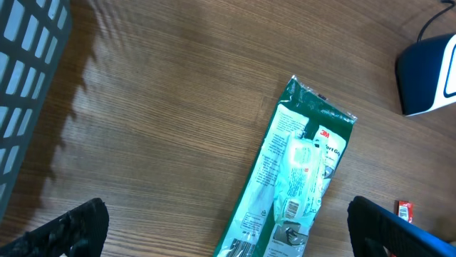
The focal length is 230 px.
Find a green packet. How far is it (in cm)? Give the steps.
Location: (257, 236)
Opposite edges: (253, 165), (322, 194)
Apparent size = √((322 - 253)² + (194 - 165)²) = 75 px
Actual size ≈ 10.7 cm
Depth = focal length · actual size / apparent size = 230 · 10.7 / 75 = 32.8 cm
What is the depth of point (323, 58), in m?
0.360
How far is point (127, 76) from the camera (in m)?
0.285
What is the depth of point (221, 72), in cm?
31.7
